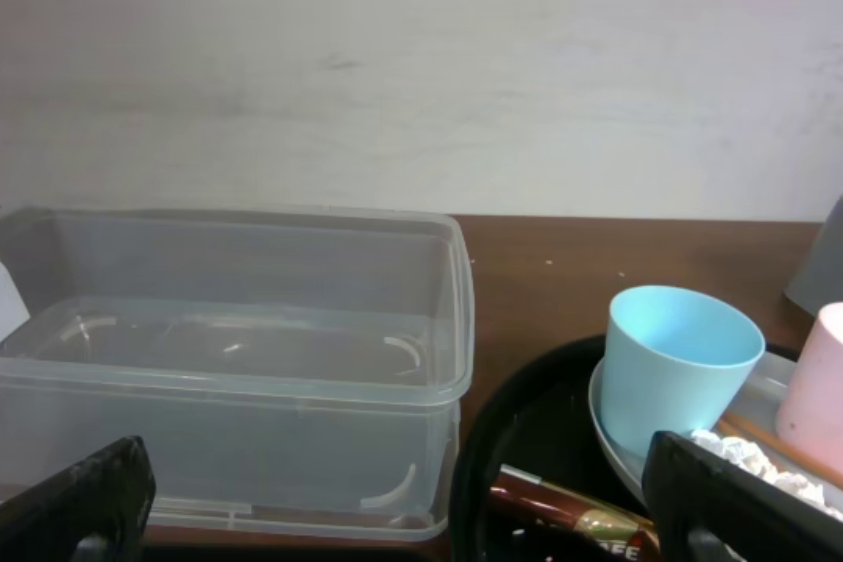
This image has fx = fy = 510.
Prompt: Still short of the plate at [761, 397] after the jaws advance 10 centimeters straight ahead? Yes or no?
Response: yes

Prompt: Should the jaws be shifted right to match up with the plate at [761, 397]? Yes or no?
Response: yes

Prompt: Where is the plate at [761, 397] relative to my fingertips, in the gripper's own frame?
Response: 25.1 centimeters right; 15.5 centimeters down; 21.0 centimeters forward

